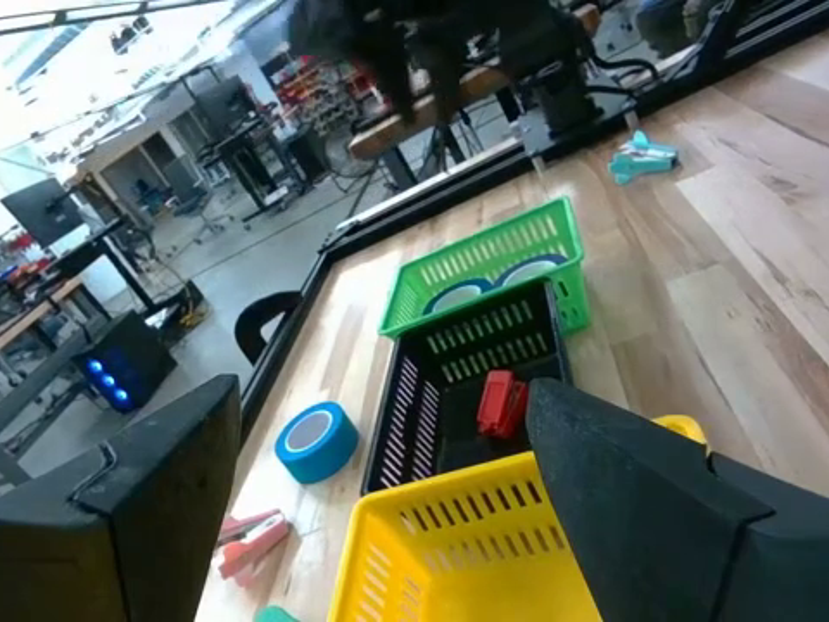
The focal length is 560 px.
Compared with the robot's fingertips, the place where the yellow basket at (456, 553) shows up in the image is lower.
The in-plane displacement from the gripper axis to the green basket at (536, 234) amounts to 5.8 in right and 1.5 in down.
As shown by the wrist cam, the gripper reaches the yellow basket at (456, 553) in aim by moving down.
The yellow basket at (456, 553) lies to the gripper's right.
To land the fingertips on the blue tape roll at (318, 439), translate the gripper 1.0 in left, 6.7 in down and 10.2 in forward.
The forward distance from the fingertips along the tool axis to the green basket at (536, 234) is 13.9 in.
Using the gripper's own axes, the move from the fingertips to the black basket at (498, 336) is 3.9 in right, 3.5 in down and 10.3 in forward.
